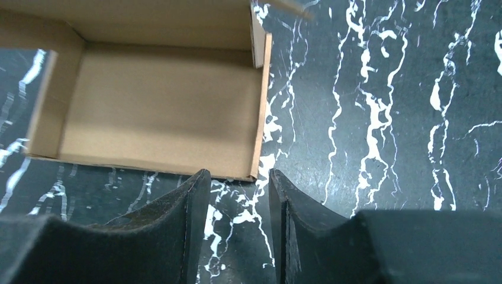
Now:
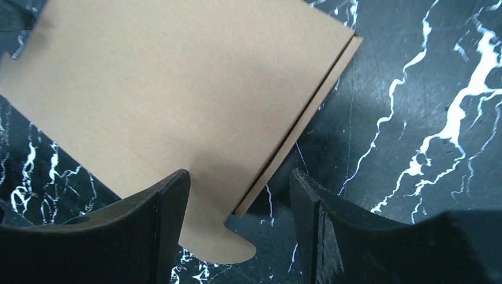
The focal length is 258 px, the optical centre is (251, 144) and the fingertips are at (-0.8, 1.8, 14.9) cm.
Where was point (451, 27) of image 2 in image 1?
[349, 93]
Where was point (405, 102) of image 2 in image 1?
[341, 140]
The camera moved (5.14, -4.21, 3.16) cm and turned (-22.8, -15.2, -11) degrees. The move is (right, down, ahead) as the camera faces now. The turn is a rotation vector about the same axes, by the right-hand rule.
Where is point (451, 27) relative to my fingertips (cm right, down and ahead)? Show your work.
Match in image 1: (349, 93)
Lens distortion: small
Without the rotation = (349, 93) rotated by (22.8, 15.2, 11) degrees = (492, -14)
Disparity in x = 492 - 451 = 41 px
Pixels from centre = 492 - 251 = 241 px
Depth = (focal length · move right - pixels from centre · move ahead) / disparity = (258 · 5.14 - 241 · 3.16) / 41 = (1326.12 - 761.56) / 41 = 564.56 / 41 = 13.8 cm
Right of the camera ≈ 10.9 cm
Down from the camera ≈ -6.4 cm
From the fingertips = (right, down, depth) - fingertips = (10.9, -6.4, 13.8) - (-0.8, 1.8, 14.9) = (11.7, -8.2, -1.1) cm
If I closed now, would that point be between the fingertips? no
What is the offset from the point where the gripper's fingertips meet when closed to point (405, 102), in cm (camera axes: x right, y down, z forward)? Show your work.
Match in image 1: (341, 140)
Lens distortion: small
Without the rotation = (341, 140) rotated by (22.8, 15.2, 11) degrees = (451, 52)
Disparity in y = 52 - 102 = -50 px
Pixels from centre = 52 - 144 = -92 px
Depth = (focal length · move down - pixels from centre · move ahead) / disparity = (258 · (-4.21) - (-92) · 3.16) / (-50) = (-1086.18 - (-290.72)) / (-50) = -795.46 / (-50) = 15.9 cm
Right of the camera = (x - centre x) · depth / focal length = (405 - 251) · 15.9 / 258 = 9.5 cm
Down from the camera = (y - centre y) · depth / focal length = (102 - 144) · 15.9 / 258 = -2.6 cm
From the fingertips = (right, down, depth) - fingertips = (9.5, -2.6, 15.9) - (-0.8, 1.8, 14.9) = (10.3, -4.4, 1.0) cm
If I closed now, would that point be between the fingertips? no
